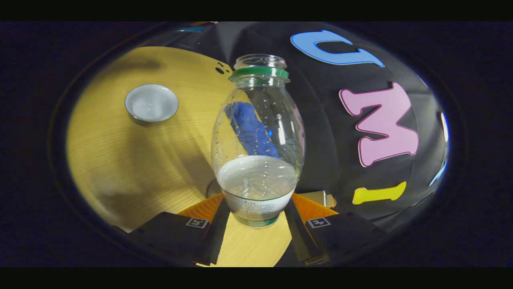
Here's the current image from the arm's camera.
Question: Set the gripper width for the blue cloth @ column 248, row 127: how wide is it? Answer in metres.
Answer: 0.018m

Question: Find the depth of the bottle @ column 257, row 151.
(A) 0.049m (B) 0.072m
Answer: (B)

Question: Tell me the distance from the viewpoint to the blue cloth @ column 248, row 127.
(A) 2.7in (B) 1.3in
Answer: (A)

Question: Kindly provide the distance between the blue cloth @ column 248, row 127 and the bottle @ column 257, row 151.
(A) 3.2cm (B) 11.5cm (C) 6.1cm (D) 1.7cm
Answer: (D)

